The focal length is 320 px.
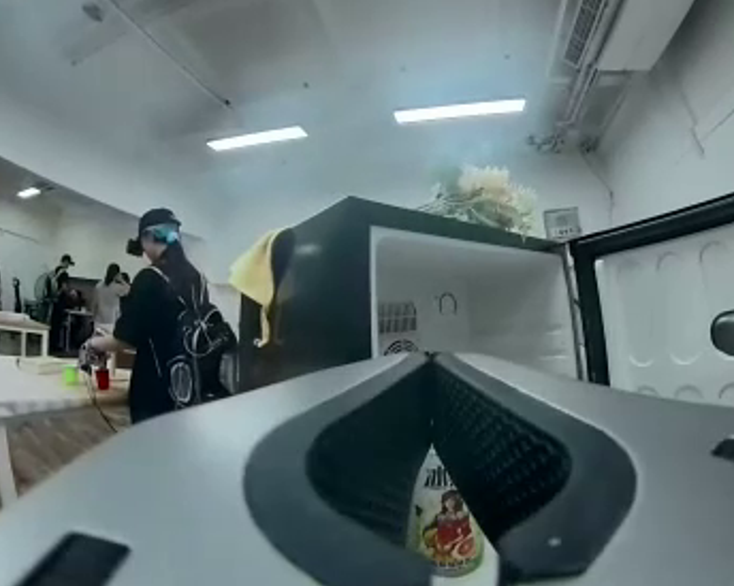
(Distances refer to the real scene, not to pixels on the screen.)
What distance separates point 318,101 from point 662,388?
12.832 feet

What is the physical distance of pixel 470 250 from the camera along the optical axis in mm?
338

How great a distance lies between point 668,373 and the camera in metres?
0.323

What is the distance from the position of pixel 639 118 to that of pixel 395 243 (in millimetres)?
3751

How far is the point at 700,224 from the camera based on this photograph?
25.6cm

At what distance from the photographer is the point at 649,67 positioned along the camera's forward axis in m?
1.515

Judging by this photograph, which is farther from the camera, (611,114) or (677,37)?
(611,114)

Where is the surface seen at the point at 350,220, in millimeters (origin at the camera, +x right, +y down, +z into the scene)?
(-14, -56, 251)

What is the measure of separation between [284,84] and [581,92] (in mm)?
3233

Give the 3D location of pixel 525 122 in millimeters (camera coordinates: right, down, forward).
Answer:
(1940, -2055, 3242)

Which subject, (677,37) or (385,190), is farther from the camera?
(385,190)

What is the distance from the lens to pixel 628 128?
97.80 inches

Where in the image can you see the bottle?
[442,525]

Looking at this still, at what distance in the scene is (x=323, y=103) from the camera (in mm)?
3352

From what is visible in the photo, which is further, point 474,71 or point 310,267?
point 474,71

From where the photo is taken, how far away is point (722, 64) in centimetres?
95.8

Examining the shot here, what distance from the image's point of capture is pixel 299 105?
341.4 cm

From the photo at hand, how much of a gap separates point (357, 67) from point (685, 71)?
311.4cm
